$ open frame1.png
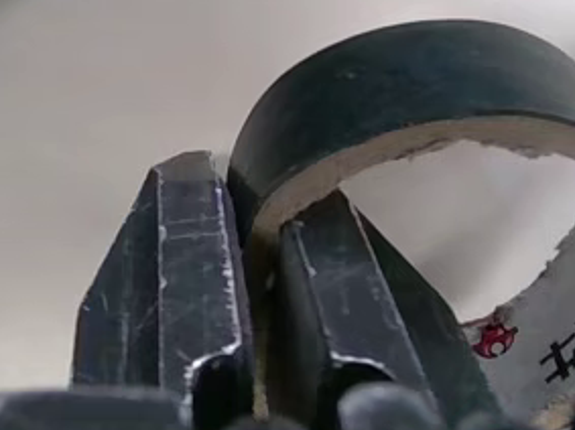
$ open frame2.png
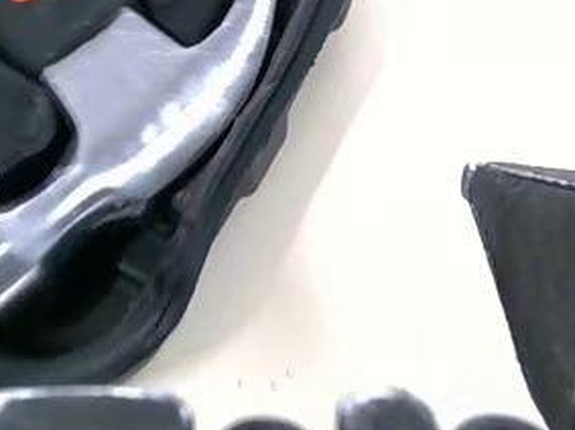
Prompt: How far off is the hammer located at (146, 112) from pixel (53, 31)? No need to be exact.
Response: 3 centimeters

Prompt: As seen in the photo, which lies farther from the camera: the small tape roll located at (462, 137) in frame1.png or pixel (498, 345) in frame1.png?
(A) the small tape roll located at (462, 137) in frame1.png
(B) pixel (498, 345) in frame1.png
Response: (B) pixel (498, 345) in frame1.png

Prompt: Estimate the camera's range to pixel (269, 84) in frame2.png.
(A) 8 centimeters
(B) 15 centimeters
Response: (B) 15 centimeters

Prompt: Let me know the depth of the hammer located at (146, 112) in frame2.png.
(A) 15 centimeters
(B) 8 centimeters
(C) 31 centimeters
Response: (A) 15 centimeters

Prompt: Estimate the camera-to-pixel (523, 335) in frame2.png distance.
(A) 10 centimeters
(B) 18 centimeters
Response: (A) 10 centimeters

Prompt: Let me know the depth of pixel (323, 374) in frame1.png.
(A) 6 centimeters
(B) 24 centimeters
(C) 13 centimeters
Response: (A) 6 centimeters

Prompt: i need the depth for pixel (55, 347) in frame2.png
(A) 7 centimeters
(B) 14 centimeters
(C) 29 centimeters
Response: (B) 14 centimeters

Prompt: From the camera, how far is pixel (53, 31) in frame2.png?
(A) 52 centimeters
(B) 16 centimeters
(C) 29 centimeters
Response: (B) 16 centimeters

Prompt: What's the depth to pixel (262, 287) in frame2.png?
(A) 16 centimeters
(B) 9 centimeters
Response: (A) 16 centimeters

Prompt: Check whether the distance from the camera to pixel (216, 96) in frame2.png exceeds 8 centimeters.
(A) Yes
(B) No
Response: (A) Yes

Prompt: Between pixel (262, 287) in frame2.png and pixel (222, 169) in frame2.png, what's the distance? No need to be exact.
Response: 3 centimeters

